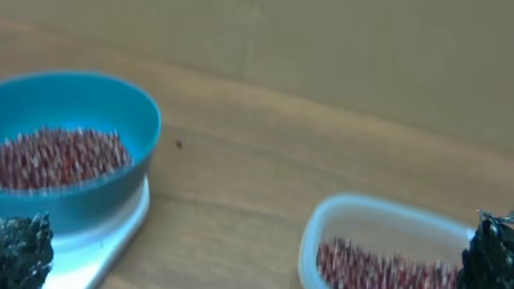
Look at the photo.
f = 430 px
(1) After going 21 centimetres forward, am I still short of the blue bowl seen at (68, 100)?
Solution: yes
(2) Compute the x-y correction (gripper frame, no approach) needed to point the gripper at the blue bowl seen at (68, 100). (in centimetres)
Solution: left by 19.1 centimetres / down by 11.7 centimetres
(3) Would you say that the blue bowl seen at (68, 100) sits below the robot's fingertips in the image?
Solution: no
